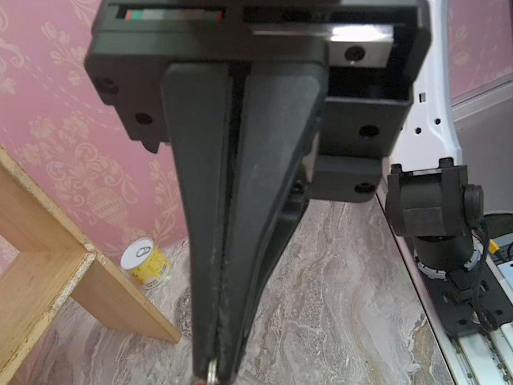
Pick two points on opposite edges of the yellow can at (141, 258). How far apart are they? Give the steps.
Actual span ≈ 9.2 cm
Opposite edges: (130, 245), (160, 282)
Span in the image = √((160 - 130)² + (282 - 245)²) = 48 px
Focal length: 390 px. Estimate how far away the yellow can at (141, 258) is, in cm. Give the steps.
Depth = focal length × actual span / span in the image = 390 × 9.2 / 48 = 74.7 cm
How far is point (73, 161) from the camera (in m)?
0.78
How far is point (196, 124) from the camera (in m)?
0.10
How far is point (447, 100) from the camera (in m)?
0.37
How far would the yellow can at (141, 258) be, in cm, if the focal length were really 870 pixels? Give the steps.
Depth = focal length × actual span / span in the image = 870 × 9.2 / 48 = 166.7 cm
